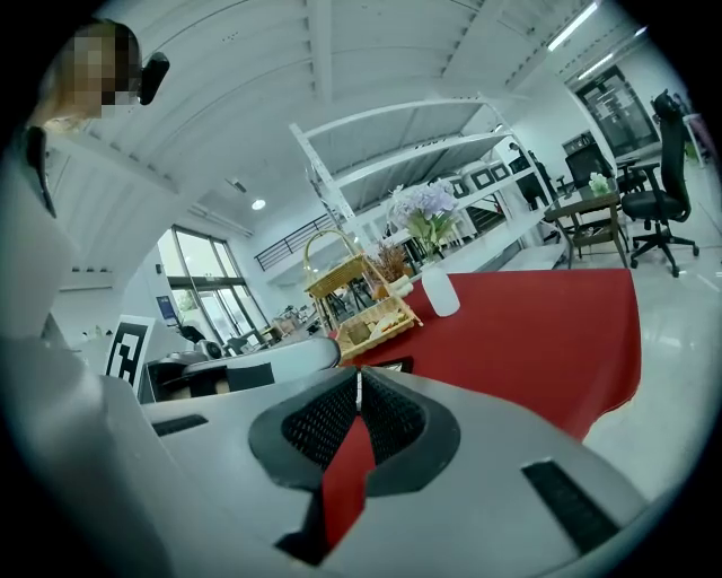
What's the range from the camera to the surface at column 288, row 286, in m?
5.36 m

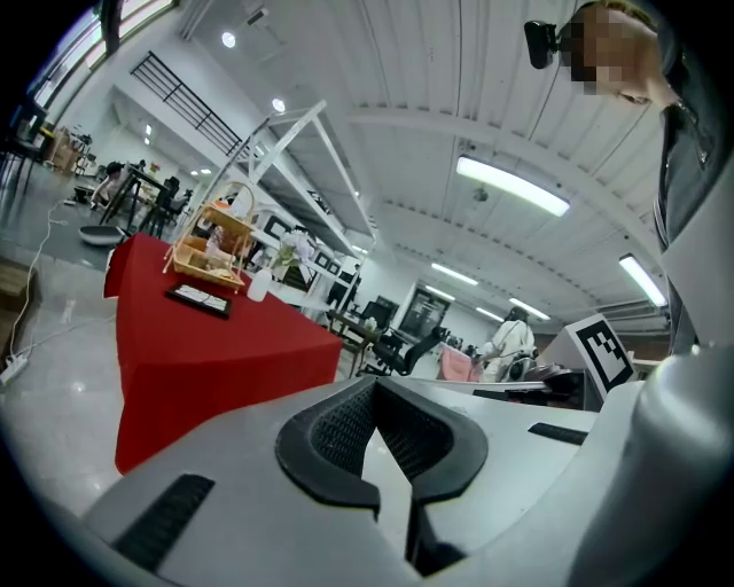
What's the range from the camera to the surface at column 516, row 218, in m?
1.91 m

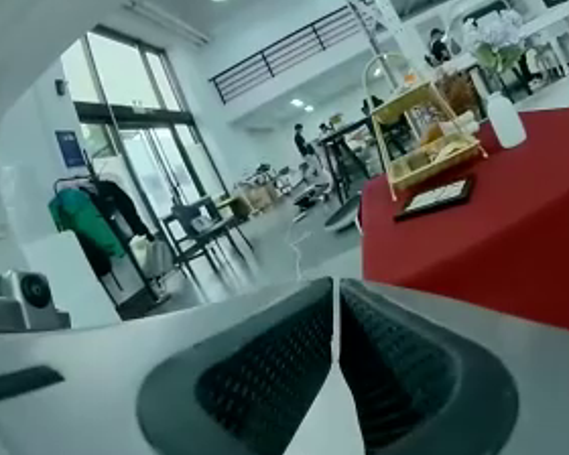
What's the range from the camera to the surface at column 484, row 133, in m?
0.78 m

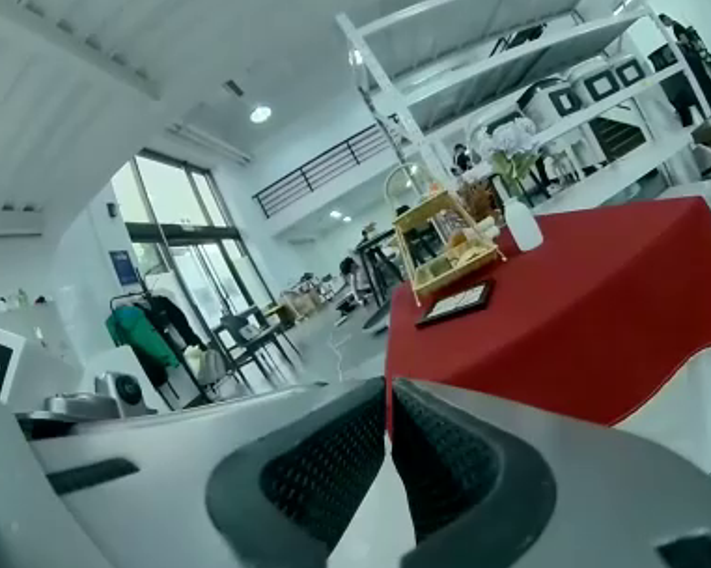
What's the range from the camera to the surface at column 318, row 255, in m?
5.81 m

